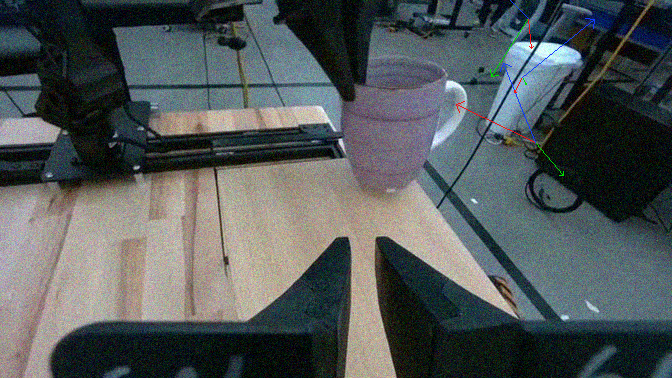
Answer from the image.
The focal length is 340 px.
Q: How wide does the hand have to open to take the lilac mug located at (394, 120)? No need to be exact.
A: 7 centimetres
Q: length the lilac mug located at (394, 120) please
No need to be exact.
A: 12 centimetres
